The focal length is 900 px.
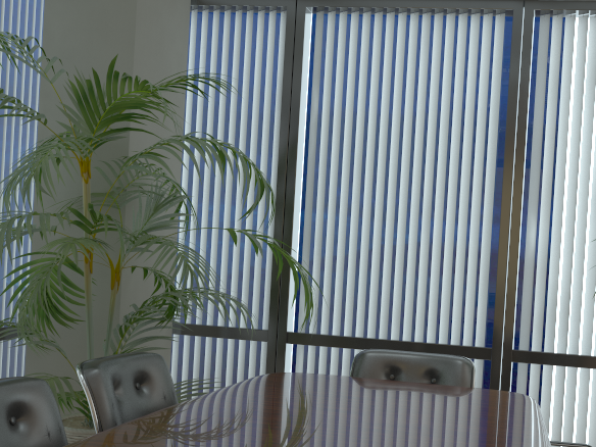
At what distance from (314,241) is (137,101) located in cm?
202

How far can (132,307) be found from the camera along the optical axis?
5.66m

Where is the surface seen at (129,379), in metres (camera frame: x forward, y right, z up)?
(3.97, -0.73, -0.68)

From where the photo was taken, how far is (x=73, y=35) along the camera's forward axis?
5639 millimetres

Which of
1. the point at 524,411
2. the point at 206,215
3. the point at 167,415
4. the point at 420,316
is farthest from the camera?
the point at 206,215

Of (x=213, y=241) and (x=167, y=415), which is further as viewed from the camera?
(x=213, y=241)

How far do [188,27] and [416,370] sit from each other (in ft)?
9.83

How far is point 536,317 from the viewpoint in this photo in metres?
5.77

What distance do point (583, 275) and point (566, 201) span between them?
0.49 metres

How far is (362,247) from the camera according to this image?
6103 mm

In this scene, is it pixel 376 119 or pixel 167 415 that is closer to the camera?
pixel 167 415

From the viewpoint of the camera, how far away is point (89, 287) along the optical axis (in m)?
4.50

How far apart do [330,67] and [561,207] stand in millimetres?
1824

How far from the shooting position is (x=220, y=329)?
6252 mm

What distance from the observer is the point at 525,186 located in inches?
230

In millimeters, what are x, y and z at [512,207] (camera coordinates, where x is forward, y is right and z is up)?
(5721, 1386, 103)

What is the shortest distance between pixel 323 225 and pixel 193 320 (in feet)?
3.86

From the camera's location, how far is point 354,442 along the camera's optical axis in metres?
2.98

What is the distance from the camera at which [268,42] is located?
633cm

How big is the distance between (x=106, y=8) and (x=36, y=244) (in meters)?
1.49

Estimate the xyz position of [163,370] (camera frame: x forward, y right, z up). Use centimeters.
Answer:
(415, -61, -67)

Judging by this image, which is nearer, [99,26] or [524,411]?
[524,411]

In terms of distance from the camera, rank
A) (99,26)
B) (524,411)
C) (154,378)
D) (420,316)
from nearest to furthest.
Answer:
(524,411), (154,378), (99,26), (420,316)
